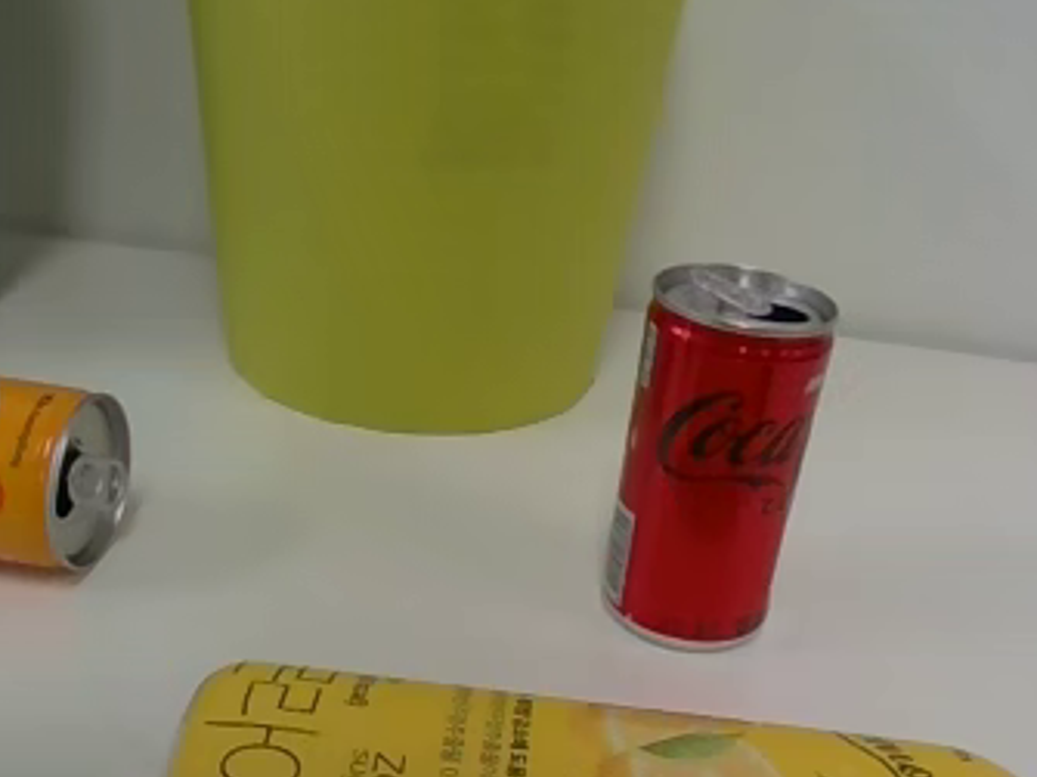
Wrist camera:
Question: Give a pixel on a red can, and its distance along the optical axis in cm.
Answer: (716, 453), 32.8 cm

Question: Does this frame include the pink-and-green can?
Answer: no

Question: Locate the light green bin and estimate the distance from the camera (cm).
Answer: (428, 63), 38.7 cm

